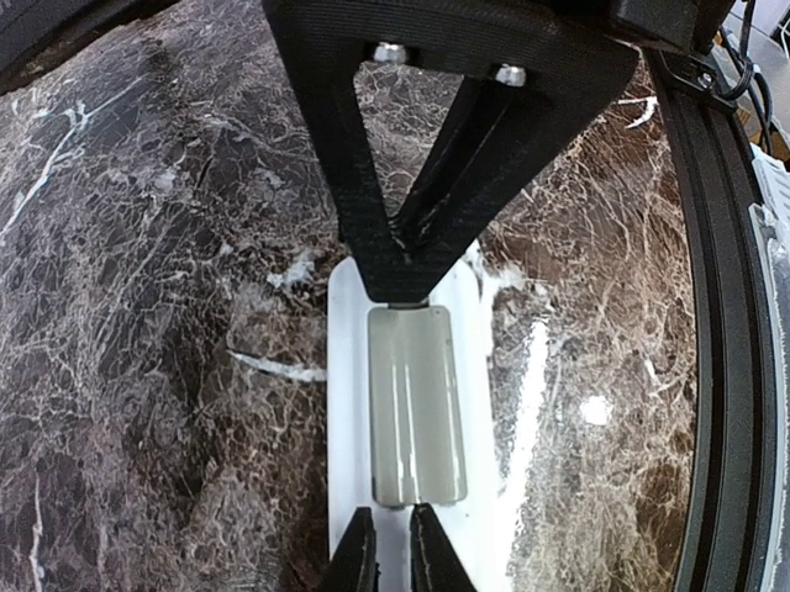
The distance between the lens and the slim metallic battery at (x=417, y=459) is 10 cm.
